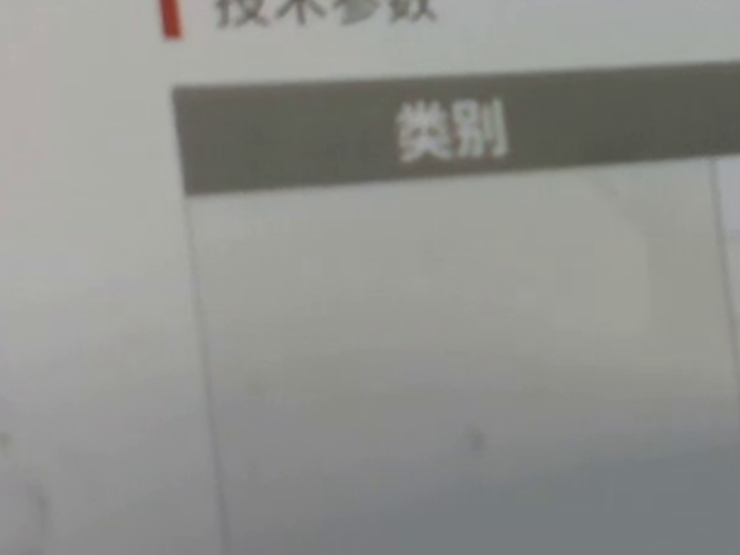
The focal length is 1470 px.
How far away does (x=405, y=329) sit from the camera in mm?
123

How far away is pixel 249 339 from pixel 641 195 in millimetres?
37

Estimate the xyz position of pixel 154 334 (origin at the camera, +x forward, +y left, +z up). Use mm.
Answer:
(120, 17, -5)

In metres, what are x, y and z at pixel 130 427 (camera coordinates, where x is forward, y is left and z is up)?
(0.119, 0.019, -0.012)

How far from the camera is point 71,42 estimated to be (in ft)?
0.396

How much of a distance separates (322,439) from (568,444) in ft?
0.069

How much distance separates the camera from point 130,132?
0.396ft

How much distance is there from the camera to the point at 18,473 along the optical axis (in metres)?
0.118

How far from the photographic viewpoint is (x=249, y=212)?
0.400 ft

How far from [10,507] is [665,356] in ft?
0.180

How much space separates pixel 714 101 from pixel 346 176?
35 millimetres

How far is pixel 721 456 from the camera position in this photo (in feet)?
0.417

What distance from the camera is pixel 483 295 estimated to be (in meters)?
0.125

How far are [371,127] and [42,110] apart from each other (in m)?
0.026

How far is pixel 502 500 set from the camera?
123 millimetres

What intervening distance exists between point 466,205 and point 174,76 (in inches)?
1.04

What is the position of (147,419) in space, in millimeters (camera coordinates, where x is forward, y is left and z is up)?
(119, 17, -11)

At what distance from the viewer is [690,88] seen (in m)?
0.130
